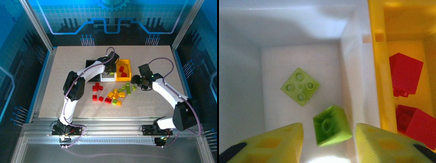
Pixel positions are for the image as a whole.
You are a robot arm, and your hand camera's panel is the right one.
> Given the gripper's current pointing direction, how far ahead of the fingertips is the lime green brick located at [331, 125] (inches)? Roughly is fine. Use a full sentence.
Along the tool axis, the lime green brick located at [331, 125] sits beyond the tool tip by 1 inch.
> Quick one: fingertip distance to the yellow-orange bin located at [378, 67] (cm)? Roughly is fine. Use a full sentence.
The yellow-orange bin located at [378, 67] sits 6 centimeters from the gripper's fingertips.
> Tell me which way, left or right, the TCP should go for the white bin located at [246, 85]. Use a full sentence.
For alignment with the white bin located at [246, 85], the direction of travel is left.
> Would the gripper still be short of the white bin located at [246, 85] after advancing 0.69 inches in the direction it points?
Yes.
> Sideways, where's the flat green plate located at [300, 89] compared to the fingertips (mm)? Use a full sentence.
The sideways correction needed to align the end effector with the flat green plate located at [300, 89] is 32 millimeters left.
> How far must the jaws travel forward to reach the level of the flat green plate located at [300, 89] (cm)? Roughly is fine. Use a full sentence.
In the gripper's forward direction, the gap from the tips to the flat green plate located at [300, 89] measures 6 centimeters.
